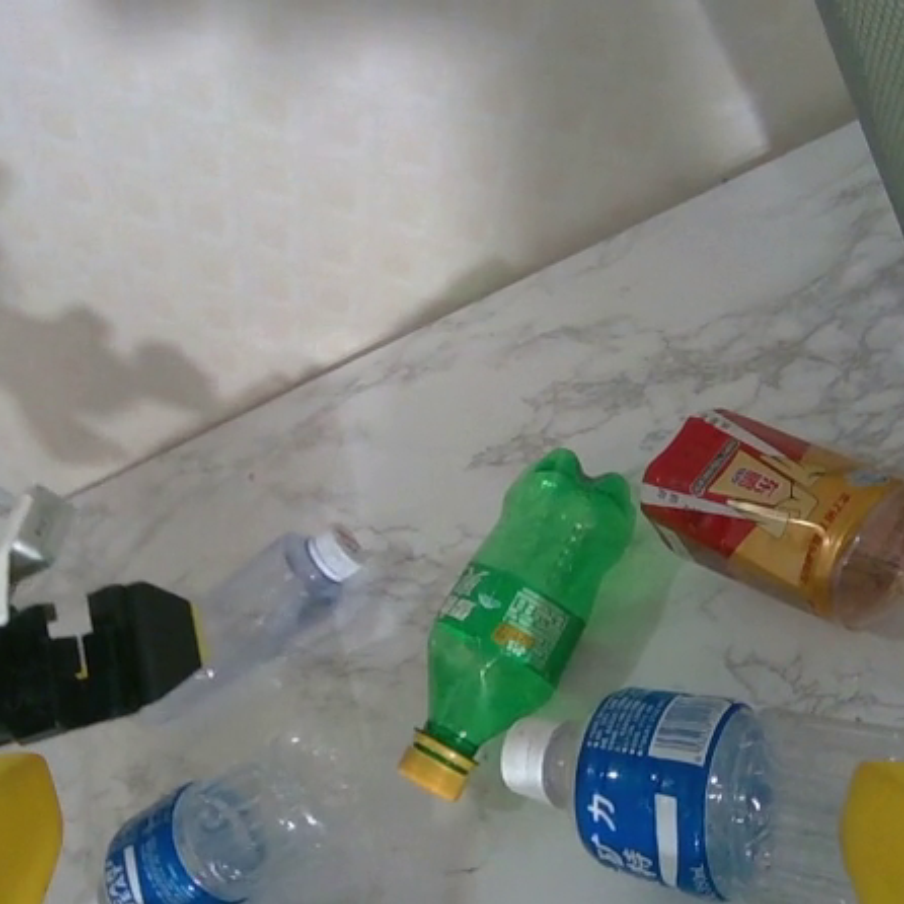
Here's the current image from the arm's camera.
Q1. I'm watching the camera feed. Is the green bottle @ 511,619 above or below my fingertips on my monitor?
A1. Above.

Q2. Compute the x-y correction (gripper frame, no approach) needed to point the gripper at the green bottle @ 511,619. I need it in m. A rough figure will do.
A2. Right 0.02 m / down 0.12 m.

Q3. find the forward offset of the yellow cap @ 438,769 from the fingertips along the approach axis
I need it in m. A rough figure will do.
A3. 0.18 m.

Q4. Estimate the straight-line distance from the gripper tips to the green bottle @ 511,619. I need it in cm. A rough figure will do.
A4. 24 cm.

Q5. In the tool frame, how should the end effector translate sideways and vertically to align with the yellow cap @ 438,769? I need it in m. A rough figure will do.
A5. Left 0.01 m / down 0.17 m.

